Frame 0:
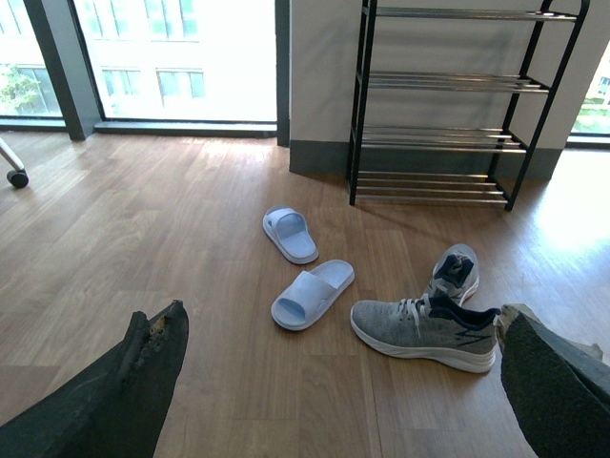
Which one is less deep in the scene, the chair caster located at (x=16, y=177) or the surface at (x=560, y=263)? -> surface at (x=560, y=263)
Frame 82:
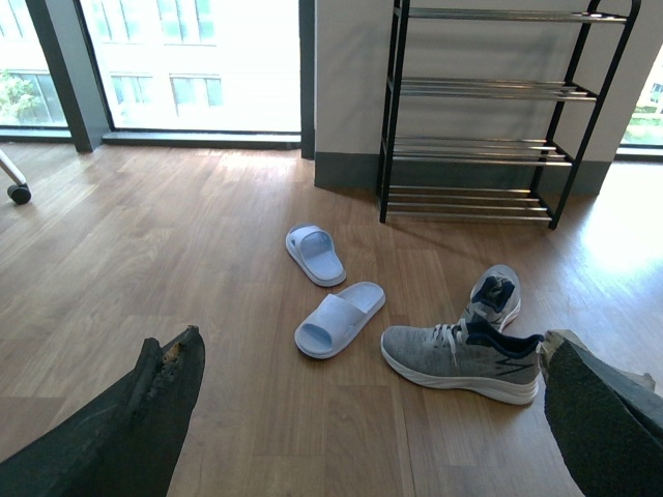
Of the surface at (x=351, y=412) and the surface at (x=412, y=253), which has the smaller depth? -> surface at (x=351, y=412)
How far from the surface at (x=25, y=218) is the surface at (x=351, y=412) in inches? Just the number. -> 46.8
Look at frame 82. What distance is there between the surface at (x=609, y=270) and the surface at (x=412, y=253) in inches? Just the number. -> 18.6
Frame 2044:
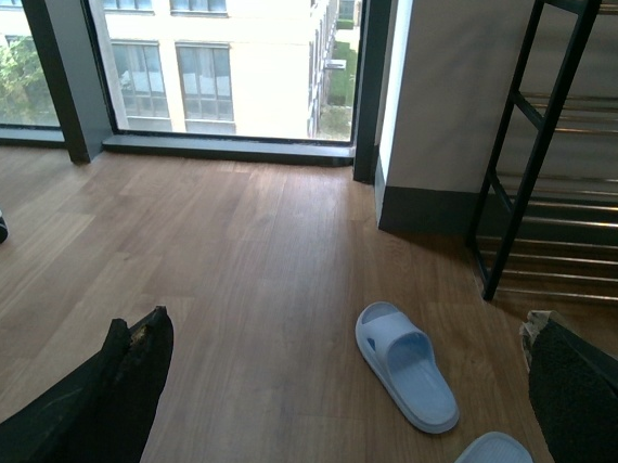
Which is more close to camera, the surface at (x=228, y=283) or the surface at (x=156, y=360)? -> surface at (x=156, y=360)
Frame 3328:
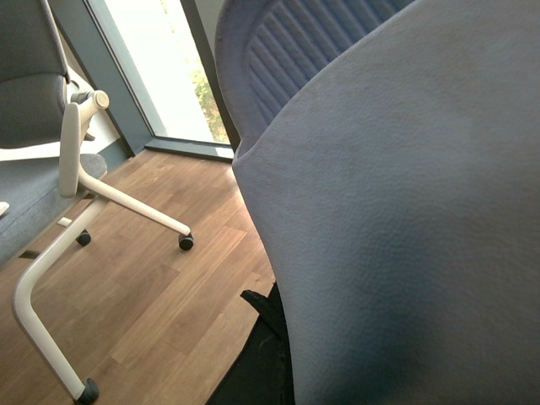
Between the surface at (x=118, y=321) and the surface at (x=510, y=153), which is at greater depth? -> surface at (x=118, y=321)
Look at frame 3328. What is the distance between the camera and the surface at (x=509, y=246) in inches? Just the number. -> 3.0
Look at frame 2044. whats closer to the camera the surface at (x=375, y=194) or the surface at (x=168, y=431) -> surface at (x=168, y=431)
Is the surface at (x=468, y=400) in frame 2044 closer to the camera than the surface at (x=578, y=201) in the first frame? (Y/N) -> Y
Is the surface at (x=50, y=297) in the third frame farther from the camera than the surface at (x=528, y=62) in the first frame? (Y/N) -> N
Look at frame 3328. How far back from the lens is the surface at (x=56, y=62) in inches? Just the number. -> 29.1
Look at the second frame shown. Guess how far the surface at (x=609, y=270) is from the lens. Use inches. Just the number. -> 39.1
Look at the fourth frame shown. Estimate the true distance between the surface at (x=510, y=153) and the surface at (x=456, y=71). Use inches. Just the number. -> 1.0
